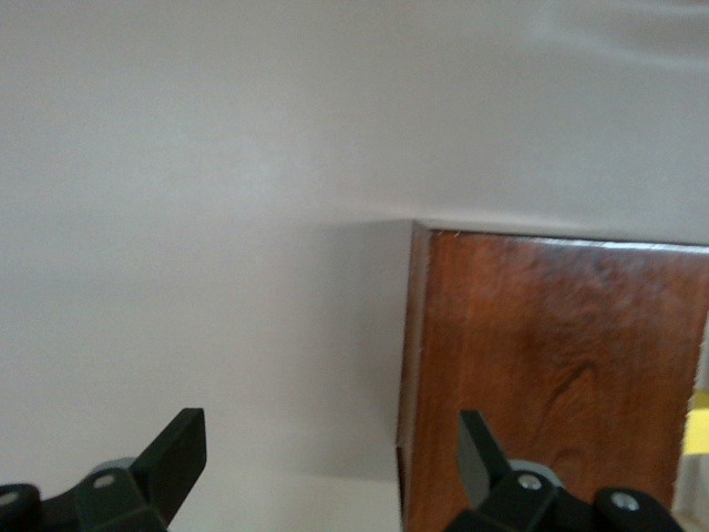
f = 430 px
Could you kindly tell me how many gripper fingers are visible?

Two gripper fingers are visible.

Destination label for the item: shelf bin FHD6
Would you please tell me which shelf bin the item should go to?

The item should go to shelf bin FHD6.

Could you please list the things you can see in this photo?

I can see a reddish-brown wooden object, two black gripper fingers, a pale plain surface and a bit of something yellow at the right edge.

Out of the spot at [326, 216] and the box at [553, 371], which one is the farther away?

the spot at [326, 216]

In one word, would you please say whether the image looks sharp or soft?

Soft

